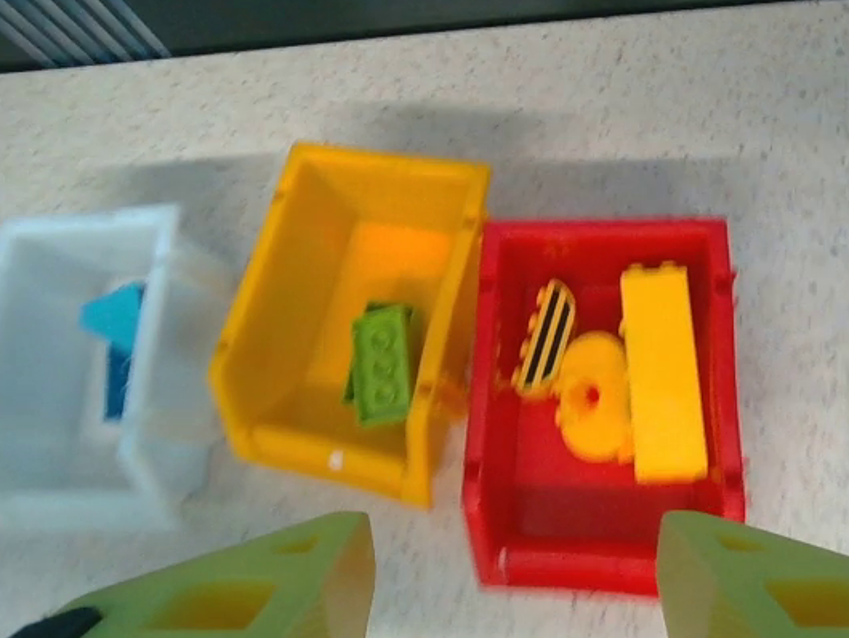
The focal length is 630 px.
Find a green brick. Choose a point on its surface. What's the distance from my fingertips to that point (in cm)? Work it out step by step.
Where the fingertips would meet: at (514, 542), depth ≈ 9.3 cm
Green brick: at (383, 364), depth ≈ 35.4 cm
Forward = object depth - fingertip depth = 35.4 - 9.3 = 26.1 cm
Right of the fingertips ≈ -7.0 cm
Down from the fingertips ≈ -0.4 cm
Distance = √(forward² + right² + down²) = √(26.1² + (-7.0)² + (-0.4)²) = 27.0 cm
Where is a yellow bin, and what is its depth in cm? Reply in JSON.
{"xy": [313, 456], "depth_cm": 33.7}
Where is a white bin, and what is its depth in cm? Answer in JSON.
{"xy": [71, 504], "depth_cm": 34.9}
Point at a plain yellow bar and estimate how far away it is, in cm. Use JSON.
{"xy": [662, 375], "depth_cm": 29.3}
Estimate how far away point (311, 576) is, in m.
0.070
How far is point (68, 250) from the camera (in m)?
0.397
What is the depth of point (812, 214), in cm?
37.4
